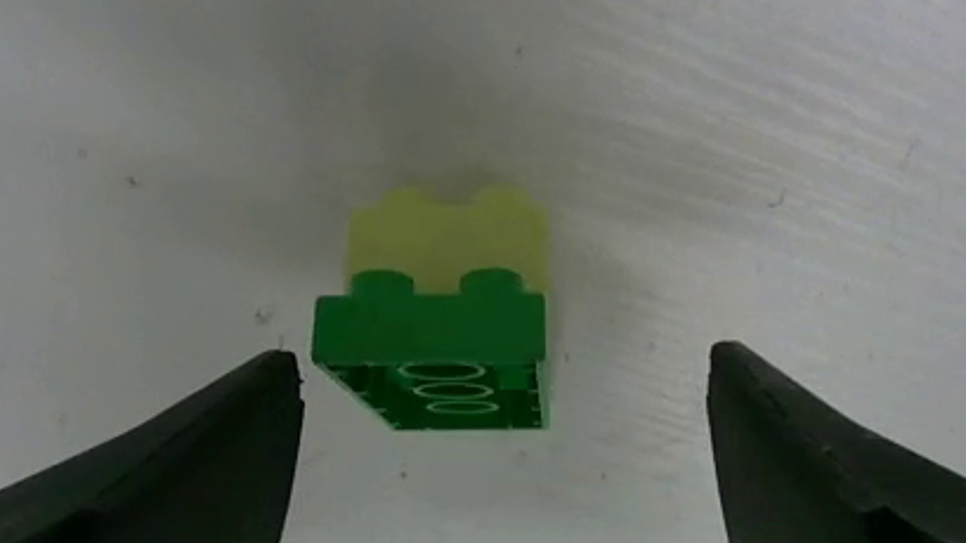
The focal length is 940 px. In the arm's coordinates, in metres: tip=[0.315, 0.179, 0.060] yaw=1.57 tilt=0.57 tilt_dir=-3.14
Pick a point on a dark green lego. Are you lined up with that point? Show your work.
Dark green lego: pixel (440, 362)
Going straight down, the gripper lands at: (503, 365)
Offset right in the image ≈ -0.008 m
Offset up in the image ≈ 0.007 m
Image right, in the arm's axes = (cos(yaw), sin(yaw)) = (cos(1.57), sin(1.57)) = (0.001, 1.000)
Image up, in the arm's axes = (-sin(yaw), cos(yaw)) = (-1.000, 0.001)
Move = offset right * image right + offset up * image up = -0.008 * (0.001, 1.000) + 0.007 * (-1.000, 0.001) = (-0.007, -0.008) m
Goal = tip + move = (0.315, 0.179) + (-0.007, -0.008) = (0.308, 0.171) m
Distance to move = sqrt((-0.007)^2 + (-0.008)^2) = 0.011 m
Lined up (within 0.02 m)? 0.011 < 0.02, so yes
